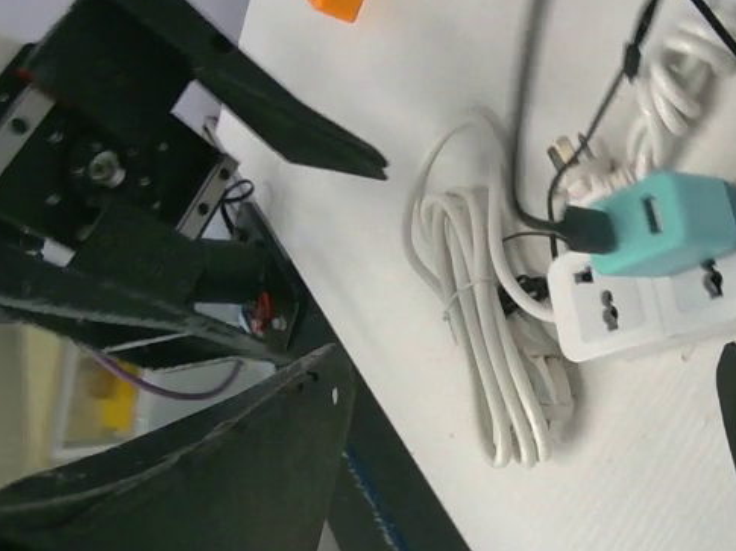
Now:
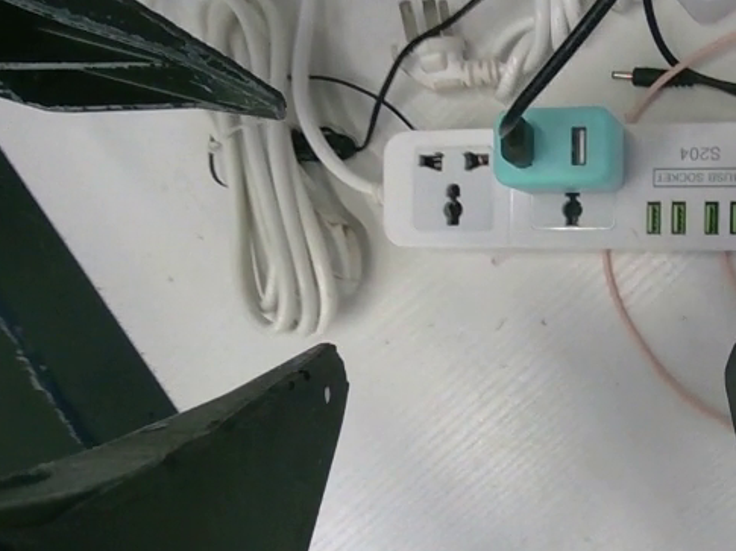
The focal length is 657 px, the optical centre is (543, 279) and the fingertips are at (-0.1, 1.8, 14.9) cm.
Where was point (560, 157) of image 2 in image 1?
[640, 232]
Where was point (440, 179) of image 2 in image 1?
[594, 290]
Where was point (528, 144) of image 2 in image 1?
[603, 231]
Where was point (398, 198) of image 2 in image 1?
[566, 318]
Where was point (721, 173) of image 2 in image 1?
out of view
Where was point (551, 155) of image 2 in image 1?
[632, 233]
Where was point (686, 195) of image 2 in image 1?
out of view
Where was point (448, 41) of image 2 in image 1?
[588, 166]
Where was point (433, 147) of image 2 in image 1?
[583, 263]
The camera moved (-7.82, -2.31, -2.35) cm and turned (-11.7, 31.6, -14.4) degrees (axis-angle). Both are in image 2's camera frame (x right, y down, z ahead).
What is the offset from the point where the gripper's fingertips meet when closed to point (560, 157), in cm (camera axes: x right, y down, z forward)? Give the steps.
Same point in image 1: (640, 232)
Lens distortion: small
With the camera's turn undone = (640, 232) rotated by (11.7, -31.6, 14.4) degrees = (290, 62)
Shift in x = 290 − 560 = -270 px
Pixels from centre = 290 − 543 = -253 px
Depth = (focal length × move right − pixels from centre × move ahead) / shift = (657 × (-7.82) − (-253) × (-2.35)) / (-270) = (-5137.74 − 594.55) / (-270) = -5732.29 / (-270) = 21.2 cm
Right of the camera = (x − centre x) × depth / focal length = (560 − 543) × 21.2 / 657 = 0.5 cm
Down from the camera = (y − centre y) × depth / focal length = (157 − 279) × 21.2 / 657 = -3.9 cm
From the fingertips = (right, down, depth) − fingertips = (0.5, -3.9, 21.2) − (-0.1, 1.8, 14.9) = (0.6, -5.7, 6.3) cm
Between the fingers? no
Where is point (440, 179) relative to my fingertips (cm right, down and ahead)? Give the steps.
Same point in image 1: (594, 290)
Lens distortion: small
With the camera's turn undone = (594, 290) rotated by (11.7, -31.6, 14.4) degrees = (220, 108)
Shift in x = 220 − 440 = -220 px
Pixels from centre = 220 − 543 = -323 px
Depth = (focal length × move right − pixels from centre × move ahead) / shift = (657 × (-7.82) − (-323) × (-2.35)) / (-220) = (-5137.74 − 759.05) / (-220) = -5896.79 / (-220) = 26.8 cm
Right of the camera = (x − centre x) × depth / focal length = (440 − 543) × 26.8 / 657 = -4.2 cm
Down from the camera = (y − centre y) × depth / focal length = (179 − 279) × 26.8 / 657 = -4.1 cm
From the fingertips = (right, down, depth) − fingertips = (-4.2, -4.1, 26.8) − (-0.1, 1.8, 14.9) = (-4.1, -5.9, 11.9) cm
Between the fingers? no
